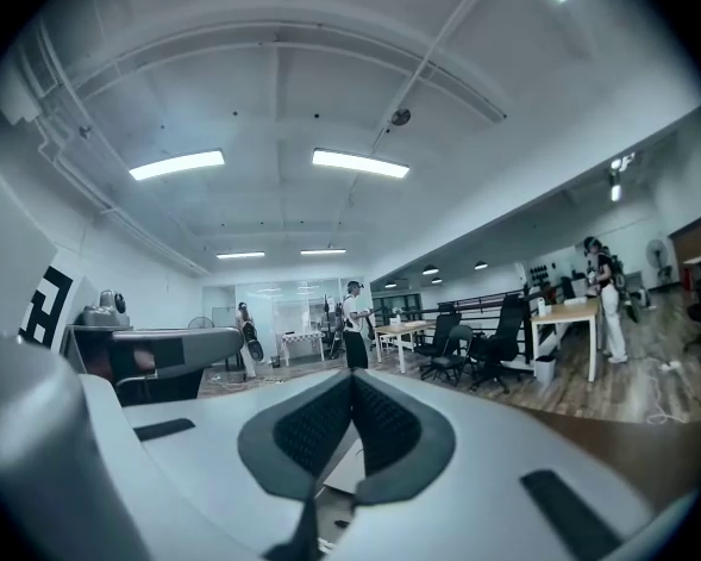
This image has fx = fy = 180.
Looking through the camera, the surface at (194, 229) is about 3.76 meters away.
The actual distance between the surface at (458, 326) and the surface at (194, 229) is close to 6.06 meters.
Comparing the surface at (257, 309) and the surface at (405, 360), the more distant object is the surface at (257, 309).
